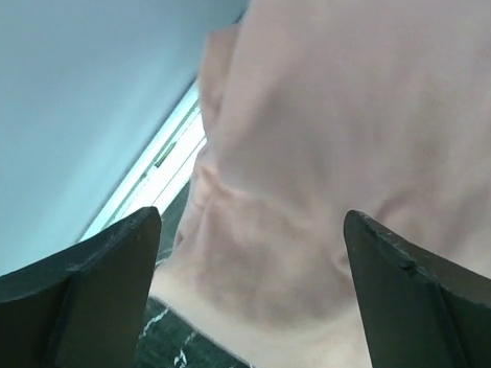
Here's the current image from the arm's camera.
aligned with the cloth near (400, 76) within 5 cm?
no

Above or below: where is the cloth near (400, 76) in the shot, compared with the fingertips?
above

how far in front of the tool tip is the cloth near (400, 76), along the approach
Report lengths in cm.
5.0 cm

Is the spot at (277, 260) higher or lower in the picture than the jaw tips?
lower

